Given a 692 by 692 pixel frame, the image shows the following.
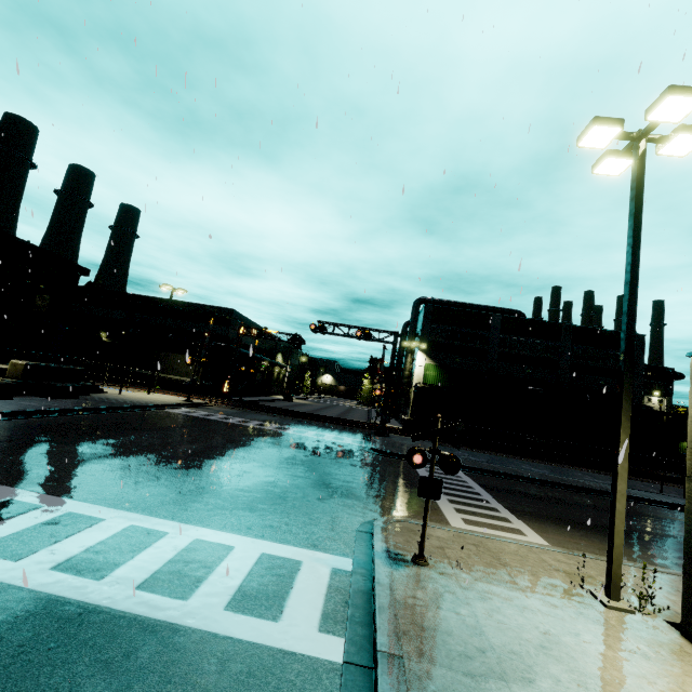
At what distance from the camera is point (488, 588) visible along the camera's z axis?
21.1 feet

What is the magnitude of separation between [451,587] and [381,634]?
2.17 metres

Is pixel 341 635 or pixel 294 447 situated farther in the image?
pixel 294 447

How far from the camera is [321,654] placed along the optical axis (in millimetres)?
4520

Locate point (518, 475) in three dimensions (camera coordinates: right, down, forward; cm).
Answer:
(1000, 749, 2006)

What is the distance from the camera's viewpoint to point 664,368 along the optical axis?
53.9 m

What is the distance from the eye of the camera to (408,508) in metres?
11.3

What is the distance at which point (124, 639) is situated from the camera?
167 inches

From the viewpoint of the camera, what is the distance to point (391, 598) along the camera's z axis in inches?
218

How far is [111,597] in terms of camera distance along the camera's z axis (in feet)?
16.2

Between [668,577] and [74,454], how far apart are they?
16.9m

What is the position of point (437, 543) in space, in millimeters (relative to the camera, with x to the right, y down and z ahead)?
(2152, 4647, 8148)

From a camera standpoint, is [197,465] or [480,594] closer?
[480,594]

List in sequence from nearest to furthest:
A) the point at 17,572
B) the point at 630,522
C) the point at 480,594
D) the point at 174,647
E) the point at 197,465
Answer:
the point at 174,647 < the point at 17,572 < the point at 480,594 < the point at 197,465 < the point at 630,522

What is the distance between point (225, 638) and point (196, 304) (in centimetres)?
4358

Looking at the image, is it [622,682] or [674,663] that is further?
[674,663]

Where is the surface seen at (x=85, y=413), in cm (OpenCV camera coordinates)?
(-1353, 352, 1800)

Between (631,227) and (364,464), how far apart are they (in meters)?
13.9

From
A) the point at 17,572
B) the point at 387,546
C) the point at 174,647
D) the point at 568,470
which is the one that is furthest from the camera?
the point at 568,470

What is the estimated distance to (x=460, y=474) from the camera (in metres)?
18.9

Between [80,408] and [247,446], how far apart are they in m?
9.26

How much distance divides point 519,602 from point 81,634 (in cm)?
664

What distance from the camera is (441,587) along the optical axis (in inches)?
243
